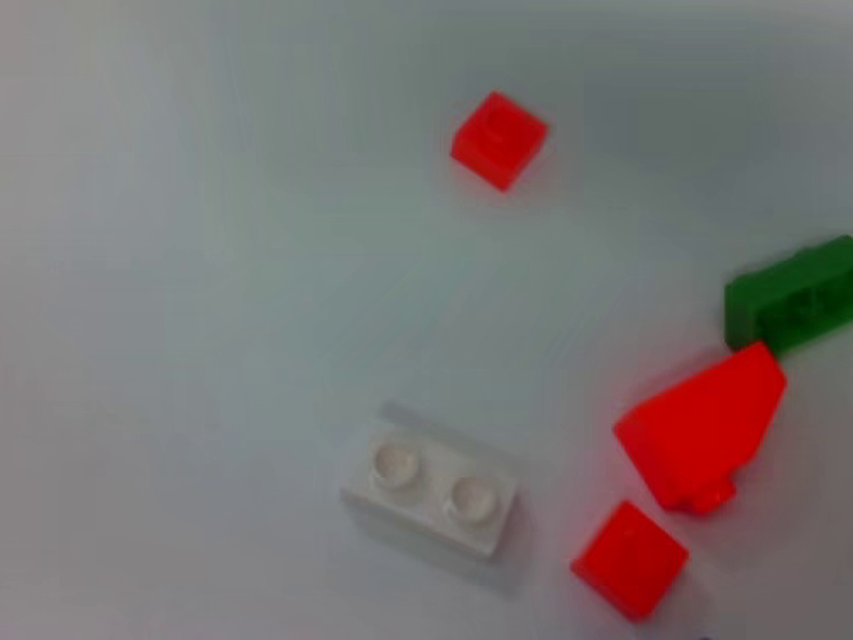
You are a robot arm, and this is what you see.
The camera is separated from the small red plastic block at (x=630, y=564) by eight inches.
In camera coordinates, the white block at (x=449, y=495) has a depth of eight inches.
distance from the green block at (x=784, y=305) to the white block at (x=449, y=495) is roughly three inches
